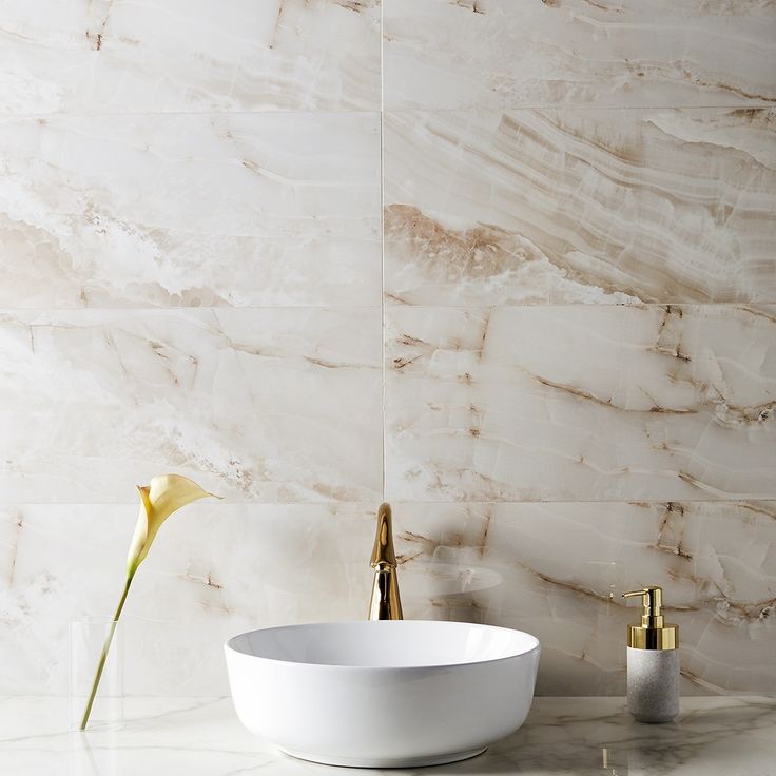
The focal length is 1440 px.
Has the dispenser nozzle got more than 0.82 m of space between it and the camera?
Yep.
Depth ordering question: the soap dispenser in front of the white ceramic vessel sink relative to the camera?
Nope.
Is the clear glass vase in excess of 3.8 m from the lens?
Nope.
